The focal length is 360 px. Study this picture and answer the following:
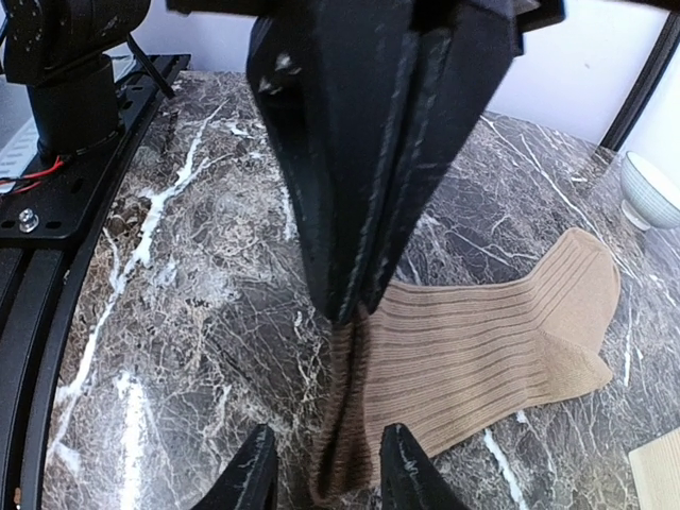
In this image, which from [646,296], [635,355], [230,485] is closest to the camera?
[230,485]

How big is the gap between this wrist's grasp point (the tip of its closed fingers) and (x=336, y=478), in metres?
0.045

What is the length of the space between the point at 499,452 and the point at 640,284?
244mm

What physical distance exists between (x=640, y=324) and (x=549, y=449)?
163mm

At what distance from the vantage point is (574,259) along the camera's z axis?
0.797 feet

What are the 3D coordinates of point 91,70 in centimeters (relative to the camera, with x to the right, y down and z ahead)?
(-14.9, -11.6, 17.4)

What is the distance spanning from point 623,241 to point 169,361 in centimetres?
40.4

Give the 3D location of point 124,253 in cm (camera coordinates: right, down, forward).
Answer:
(-11.0, -0.1, 17.4)

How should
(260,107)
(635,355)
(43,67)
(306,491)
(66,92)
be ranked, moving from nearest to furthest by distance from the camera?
(260,107), (306,491), (43,67), (66,92), (635,355)

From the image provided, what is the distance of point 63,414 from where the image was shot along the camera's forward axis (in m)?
0.114

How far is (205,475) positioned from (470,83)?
0.492ft

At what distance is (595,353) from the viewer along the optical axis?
18.5 cm

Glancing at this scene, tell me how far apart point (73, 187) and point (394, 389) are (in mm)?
217

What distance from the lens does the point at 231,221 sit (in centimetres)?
20.4

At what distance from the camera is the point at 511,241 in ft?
0.802

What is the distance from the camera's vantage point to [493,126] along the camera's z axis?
0.388 metres

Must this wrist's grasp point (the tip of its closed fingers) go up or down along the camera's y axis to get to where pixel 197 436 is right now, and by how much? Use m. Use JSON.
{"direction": "down", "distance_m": 0.019}

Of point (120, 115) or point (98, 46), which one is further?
point (120, 115)

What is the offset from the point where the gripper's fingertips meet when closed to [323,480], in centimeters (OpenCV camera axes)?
(-0.3, 3.4, 2.8)

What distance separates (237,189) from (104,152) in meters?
0.100

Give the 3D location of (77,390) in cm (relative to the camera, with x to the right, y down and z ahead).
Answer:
(-10.8, 5.8, 12.3)

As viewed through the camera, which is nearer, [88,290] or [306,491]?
[306,491]

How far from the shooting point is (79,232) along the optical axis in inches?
6.61

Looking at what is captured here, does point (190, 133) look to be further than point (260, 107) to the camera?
Yes

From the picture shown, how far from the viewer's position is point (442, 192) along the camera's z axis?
26.6 cm

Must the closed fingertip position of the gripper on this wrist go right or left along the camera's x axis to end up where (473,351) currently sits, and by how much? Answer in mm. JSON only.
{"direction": "right", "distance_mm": 73}

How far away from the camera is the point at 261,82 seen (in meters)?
0.091
